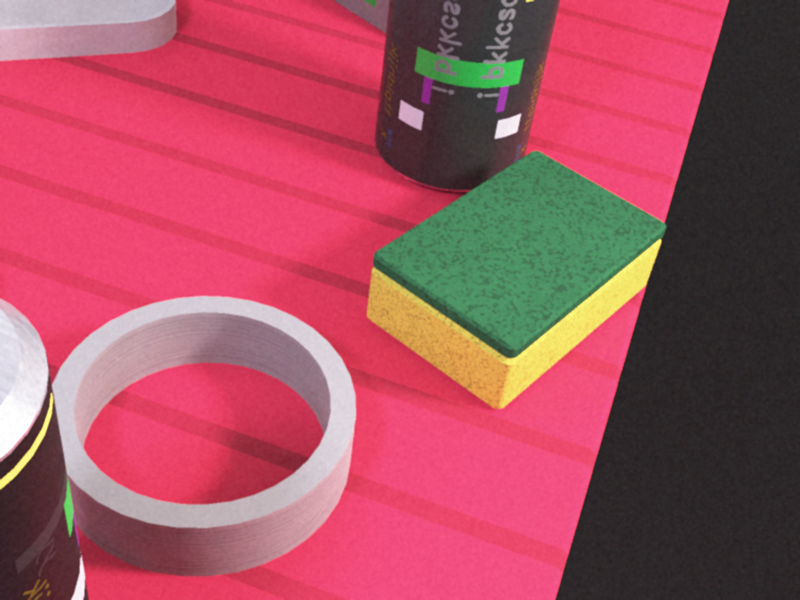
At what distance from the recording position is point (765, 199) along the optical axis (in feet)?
6.479

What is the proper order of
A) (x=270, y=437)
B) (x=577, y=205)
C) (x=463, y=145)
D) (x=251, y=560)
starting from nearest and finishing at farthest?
(x=251, y=560)
(x=270, y=437)
(x=577, y=205)
(x=463, y=145)

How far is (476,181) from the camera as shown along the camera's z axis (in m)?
0.442

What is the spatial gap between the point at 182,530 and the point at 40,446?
0.371 feet

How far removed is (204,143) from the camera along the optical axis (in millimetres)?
457

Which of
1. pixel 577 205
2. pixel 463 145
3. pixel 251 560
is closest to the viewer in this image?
pixel 251 560

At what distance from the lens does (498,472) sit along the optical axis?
34.5cm

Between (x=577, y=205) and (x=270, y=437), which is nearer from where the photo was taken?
(x=270, y=437)

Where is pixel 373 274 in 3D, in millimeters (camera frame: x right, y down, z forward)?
(-9, -9, 372)

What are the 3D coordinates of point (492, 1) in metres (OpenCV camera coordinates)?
(0.033, -0.107, 0.385)

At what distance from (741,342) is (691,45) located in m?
1.202

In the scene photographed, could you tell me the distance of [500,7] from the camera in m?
0.387

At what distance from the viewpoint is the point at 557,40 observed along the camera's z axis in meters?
0.554

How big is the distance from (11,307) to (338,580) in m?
0.150

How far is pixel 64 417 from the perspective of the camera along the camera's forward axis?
1.024 feet

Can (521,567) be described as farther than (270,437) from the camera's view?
No

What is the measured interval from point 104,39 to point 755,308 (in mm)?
1452

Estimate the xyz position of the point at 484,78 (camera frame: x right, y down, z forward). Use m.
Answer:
(0.032, -0.084, 0.407)

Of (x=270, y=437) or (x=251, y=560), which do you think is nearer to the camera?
(x=251, y=560)

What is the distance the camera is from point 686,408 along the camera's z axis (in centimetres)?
157.1

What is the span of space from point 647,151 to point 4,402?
1.212 ft

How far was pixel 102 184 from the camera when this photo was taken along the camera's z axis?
430 millimetres

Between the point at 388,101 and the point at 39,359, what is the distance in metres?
0.272
